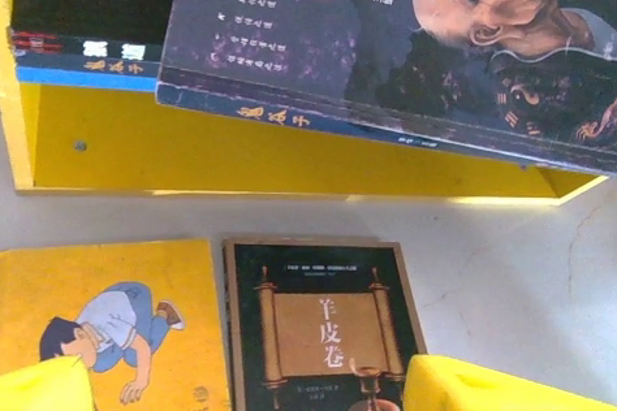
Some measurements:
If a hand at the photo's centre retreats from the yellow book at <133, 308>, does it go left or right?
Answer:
Right
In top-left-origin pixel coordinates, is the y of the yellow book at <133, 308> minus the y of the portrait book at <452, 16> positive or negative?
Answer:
Positive
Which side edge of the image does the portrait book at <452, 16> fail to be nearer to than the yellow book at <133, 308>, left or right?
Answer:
Left
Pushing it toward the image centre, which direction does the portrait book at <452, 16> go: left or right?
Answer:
Left
